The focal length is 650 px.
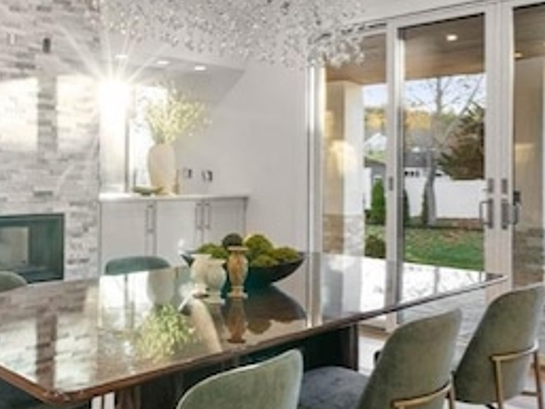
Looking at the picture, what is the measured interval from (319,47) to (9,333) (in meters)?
2.14

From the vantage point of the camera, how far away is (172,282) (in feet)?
9.09

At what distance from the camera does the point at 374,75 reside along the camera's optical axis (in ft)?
17.6

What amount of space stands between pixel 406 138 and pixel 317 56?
2008 millimetres

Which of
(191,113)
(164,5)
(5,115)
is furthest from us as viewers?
(191,113)

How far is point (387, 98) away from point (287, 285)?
2751mm

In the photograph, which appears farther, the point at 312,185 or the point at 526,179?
the point at 312,185

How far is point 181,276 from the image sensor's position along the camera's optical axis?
2.94 m

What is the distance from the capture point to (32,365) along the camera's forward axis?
1.53 meters

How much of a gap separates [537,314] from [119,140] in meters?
4.20

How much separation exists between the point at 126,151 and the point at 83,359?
462cm

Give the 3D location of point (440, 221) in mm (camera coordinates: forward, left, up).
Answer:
(5125, -1176, -110)

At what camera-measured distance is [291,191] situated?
573 cm

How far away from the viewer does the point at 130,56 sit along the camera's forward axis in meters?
5.15

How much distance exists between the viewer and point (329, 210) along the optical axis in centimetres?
567

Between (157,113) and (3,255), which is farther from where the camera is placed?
(157,113)

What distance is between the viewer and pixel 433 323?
211 centimetres

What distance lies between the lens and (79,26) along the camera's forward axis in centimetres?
446

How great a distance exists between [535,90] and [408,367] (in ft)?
10.4

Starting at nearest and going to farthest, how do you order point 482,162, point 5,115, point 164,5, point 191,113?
point 164,5 → point 5,115 → point 482,162 → point 191,113

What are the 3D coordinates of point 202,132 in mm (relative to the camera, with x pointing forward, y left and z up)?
(6348, 713, 715)

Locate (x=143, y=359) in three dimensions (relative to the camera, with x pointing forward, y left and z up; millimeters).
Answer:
(1653, 338, -395)
